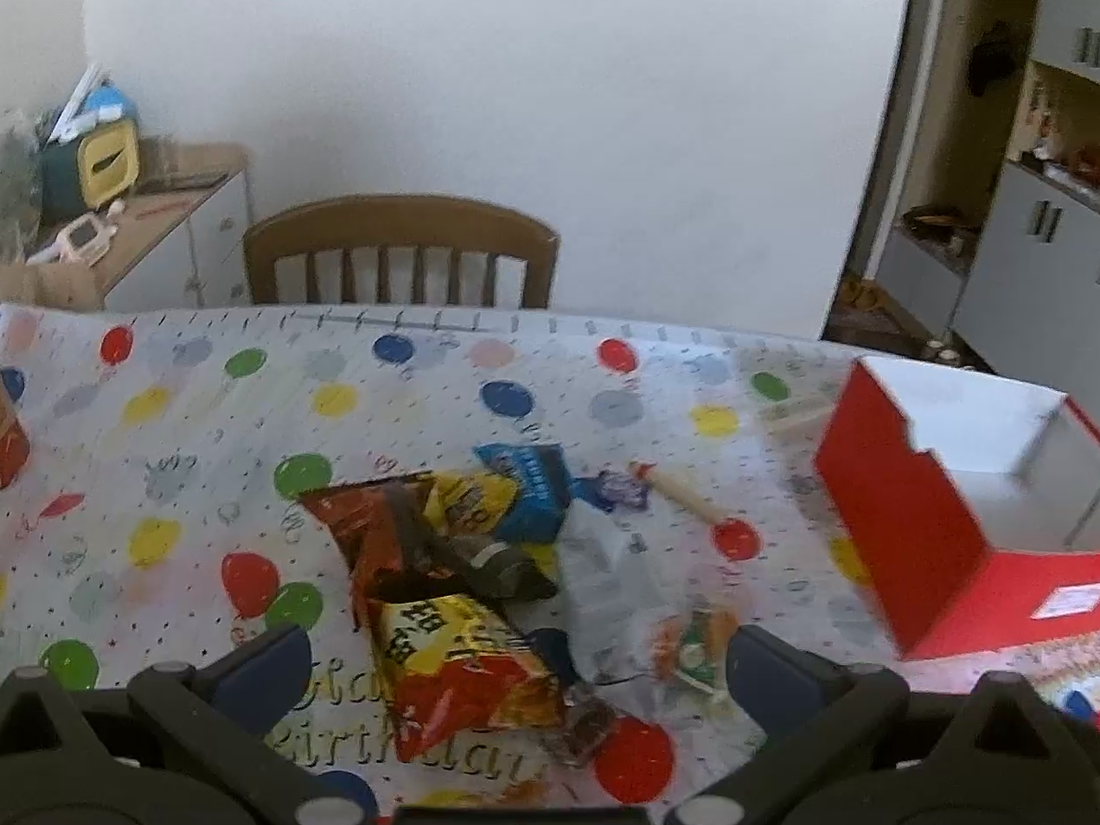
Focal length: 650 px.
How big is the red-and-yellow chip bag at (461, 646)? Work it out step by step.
Actual size ≈ 6.4 cm
Edge pixels: (450, 595), (481, 732)
Size in pixels = √((481 − 450)² + (732 − 595)²) = 140 px
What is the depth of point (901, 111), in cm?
219.8
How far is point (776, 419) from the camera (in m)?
0.534
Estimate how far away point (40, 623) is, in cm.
30.3
